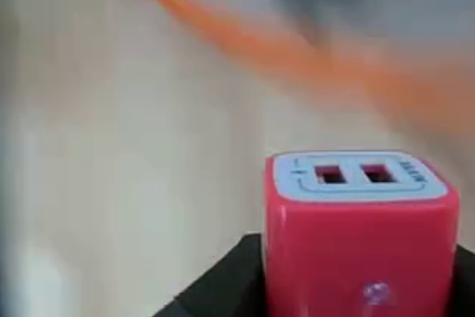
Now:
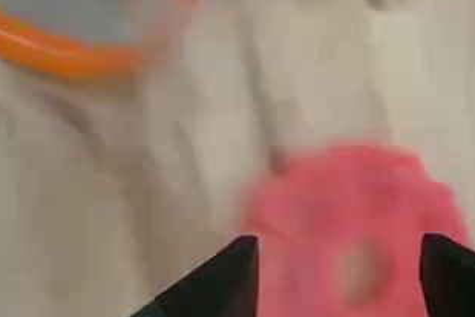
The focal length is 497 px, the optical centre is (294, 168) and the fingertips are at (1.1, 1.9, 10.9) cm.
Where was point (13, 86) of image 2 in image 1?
[391, 124]
